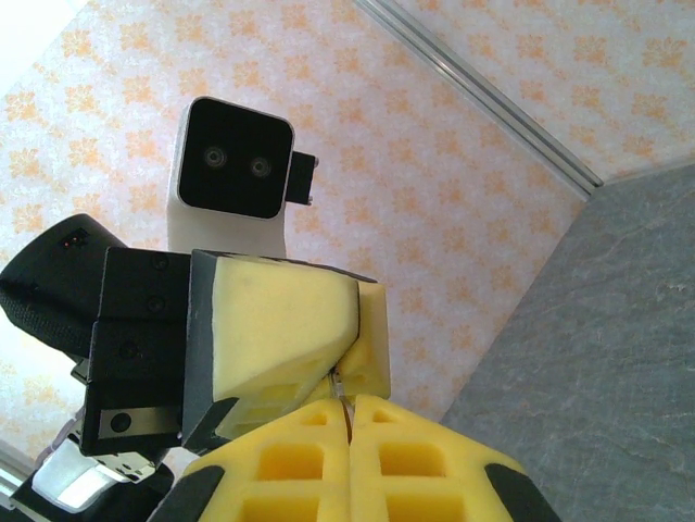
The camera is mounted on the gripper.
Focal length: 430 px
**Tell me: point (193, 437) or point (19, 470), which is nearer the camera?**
Point (193, 437).

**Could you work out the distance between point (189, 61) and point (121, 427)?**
766 mm.

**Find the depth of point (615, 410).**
466 mm.

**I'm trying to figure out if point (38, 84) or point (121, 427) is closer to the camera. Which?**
Point (121, 427).

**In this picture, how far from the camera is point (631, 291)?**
558 mm.

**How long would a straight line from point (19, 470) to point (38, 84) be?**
641 mm.

